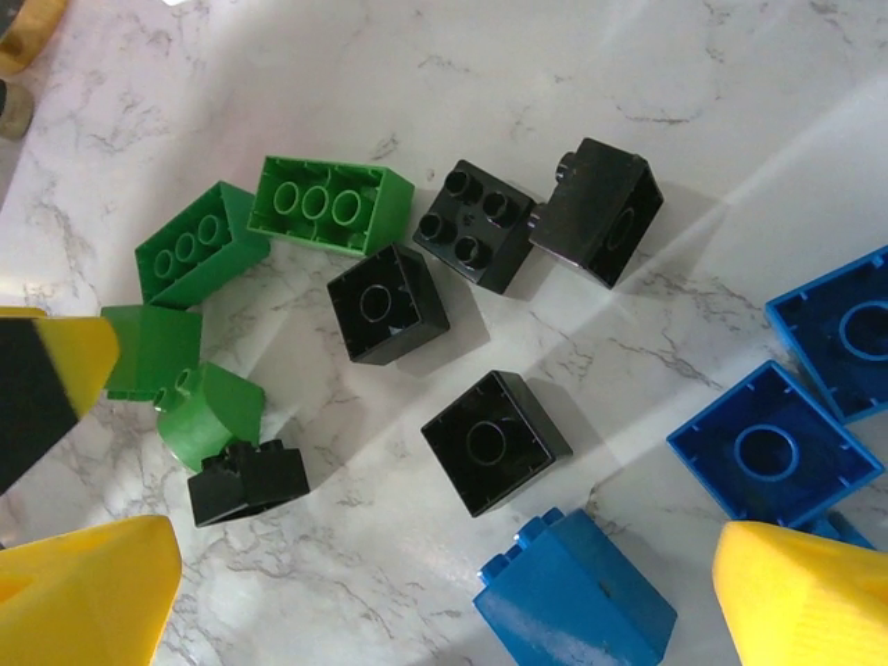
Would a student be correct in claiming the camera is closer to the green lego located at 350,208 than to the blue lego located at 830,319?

no

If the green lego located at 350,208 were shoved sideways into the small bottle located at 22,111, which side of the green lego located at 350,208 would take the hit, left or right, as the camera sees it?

left

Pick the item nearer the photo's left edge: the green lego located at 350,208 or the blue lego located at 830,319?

the green lego

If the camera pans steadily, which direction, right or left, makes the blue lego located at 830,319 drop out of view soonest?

left

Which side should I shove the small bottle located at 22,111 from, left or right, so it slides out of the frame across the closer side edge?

right

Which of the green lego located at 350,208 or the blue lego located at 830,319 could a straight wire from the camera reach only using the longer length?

the green lego

